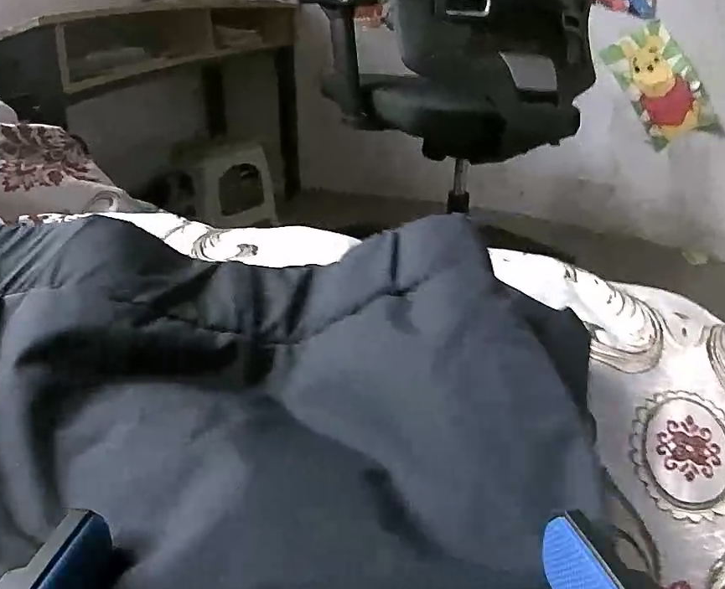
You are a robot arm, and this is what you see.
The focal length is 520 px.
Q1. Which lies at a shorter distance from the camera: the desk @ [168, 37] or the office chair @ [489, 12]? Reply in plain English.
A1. Depth-wise, of the desk @ [168, 37] and the office chair @ [489, 12], the nearer is the office chair.

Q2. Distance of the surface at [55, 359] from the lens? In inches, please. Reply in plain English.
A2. The estimated depth of the surface at [55, 359] from the camera is 5.3 in.

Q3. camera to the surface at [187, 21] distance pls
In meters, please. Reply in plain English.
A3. In camera coordinates, the surface at [187, 21] has a depth of 1.052 m.

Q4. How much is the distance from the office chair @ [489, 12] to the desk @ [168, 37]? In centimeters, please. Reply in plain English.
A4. The distance from the office chair @ [489, 12] to the desk @ [168, 37] is 69.7 cm.

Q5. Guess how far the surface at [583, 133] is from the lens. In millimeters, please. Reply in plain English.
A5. From the viewpoint of this photo, the surface at [583, 133] is 1538 mm away.

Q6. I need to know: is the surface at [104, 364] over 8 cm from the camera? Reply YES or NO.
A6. YES

